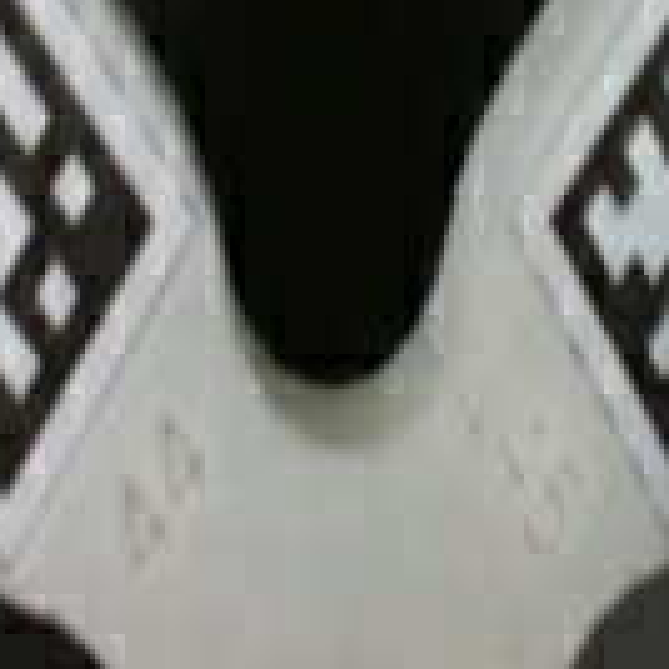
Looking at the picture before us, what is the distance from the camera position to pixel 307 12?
108 mm

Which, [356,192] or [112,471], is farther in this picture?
[356,192]

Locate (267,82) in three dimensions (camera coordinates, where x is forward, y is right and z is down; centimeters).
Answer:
(10.8, -0.9, -2.0)

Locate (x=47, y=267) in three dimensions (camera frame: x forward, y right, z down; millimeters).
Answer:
(69, -25, -3)

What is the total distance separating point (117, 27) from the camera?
2.69 inches

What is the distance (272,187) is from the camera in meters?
0.11

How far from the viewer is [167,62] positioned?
106mm

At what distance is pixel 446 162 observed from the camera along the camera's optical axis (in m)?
0.11

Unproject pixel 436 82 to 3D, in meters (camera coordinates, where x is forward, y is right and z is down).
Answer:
(0.111, 0.014, -0.020)

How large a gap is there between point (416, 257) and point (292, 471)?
0.149 feet

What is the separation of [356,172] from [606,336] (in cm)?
4.3

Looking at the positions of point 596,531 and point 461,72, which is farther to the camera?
point 461,72

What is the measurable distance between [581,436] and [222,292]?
0.04m

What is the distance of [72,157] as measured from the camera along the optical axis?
0.223ft

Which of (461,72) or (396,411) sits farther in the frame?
(461,72)

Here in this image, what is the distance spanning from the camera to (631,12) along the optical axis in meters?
0.07

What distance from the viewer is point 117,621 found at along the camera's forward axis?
0.07 meters

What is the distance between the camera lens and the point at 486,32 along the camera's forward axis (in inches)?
4.39

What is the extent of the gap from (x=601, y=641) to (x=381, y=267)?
0.163 ft
